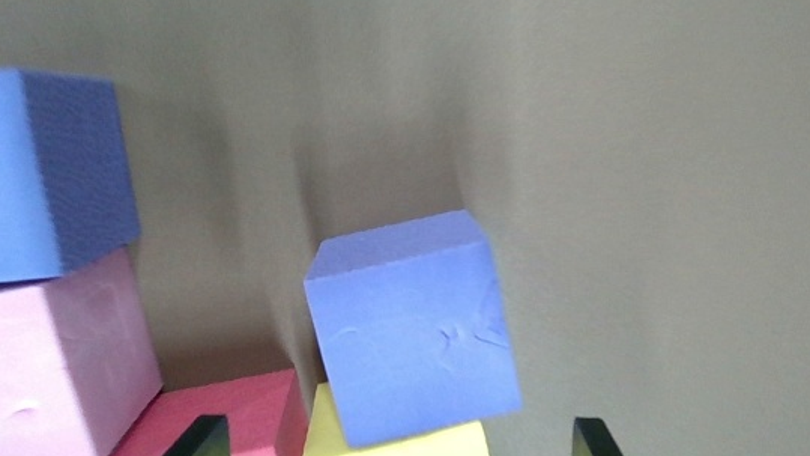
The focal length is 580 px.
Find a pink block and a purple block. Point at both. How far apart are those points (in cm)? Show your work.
Pink block: at (53, 358), depth ≈ 17.8 cm
Purple block: at (405, 298), depth ≈ 17.2 cm
Gap across the image ≈ 11.1 cm
Depth gap = 17.8 - 17.2 = 0.6 cm
Total distance = √(gap across the image² + depth gap²) = √(11.1² + 0.6²) = 11.1 cm
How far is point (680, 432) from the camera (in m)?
0.269
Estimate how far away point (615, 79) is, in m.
0.235
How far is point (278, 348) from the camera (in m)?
0.244
